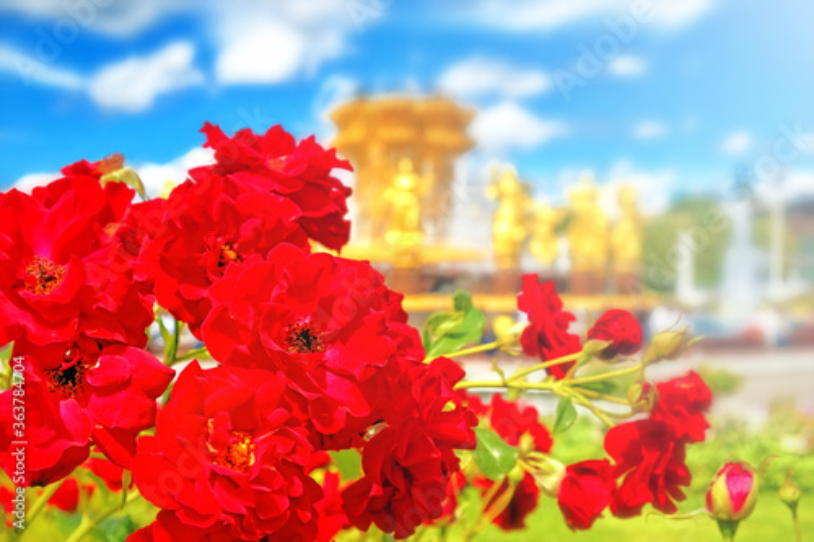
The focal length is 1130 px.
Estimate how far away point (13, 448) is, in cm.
41.2
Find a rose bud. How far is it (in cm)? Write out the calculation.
Pixel: (731, 495)
Opposite edges: (725, 537), (741, 461)
Apparent span = √((741 − 725)² + (537 − 461)²) = 78 px
Physical span ≈ 3.0 cm
Distance from the camera = focal length × physical span ÷ apparent span = 1130 × 3.0 ÷ 78 = 43.5 cm
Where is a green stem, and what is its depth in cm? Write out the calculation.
Pixel: (508, 384)
Opposite edges: (456, 384), (559, 386)
Apparent span = √((559 − 456)² + (386 − 384)²) = 103 px
Physical span ≈ 4.0 cm
Distance from the camera = focal length × physical span ÷ apparent span = 1130 × 4.0 ÷ 103 = 43.9 cm
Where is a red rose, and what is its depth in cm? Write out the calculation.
Pixel: (315, 334)
Opposite edges: (225, 277), (389, 397)
Apparent span = √((389 − 225)² + (397 − 277)²) = 203 px
Physical span ≈ 7.4 cm
Distance from the camera = focal length × physical span ÷ apparent span = 1130 × 7.4 ÷ 203 = 41.2 cm
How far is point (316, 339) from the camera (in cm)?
41.3
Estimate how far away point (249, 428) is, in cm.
41.0
